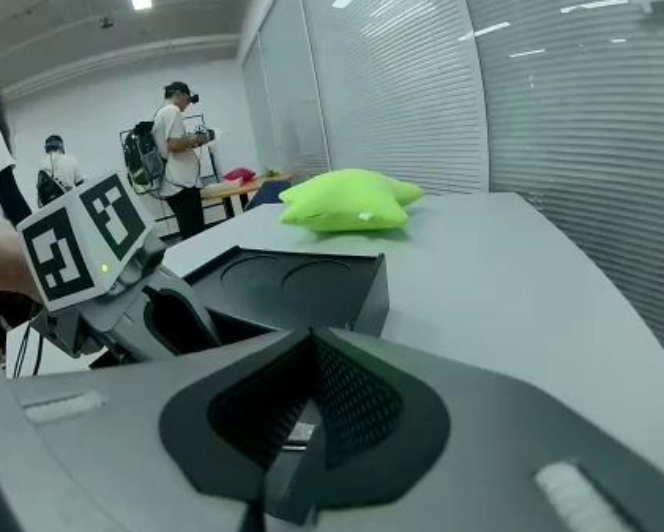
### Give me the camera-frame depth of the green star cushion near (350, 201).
~48.6 cm.

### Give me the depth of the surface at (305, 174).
~189.4 cm.

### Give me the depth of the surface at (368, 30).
~75.6 cm.

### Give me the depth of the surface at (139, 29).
~151.6 cm.

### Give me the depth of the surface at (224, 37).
~196.7 cm.

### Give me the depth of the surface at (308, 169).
~181.3 cm.

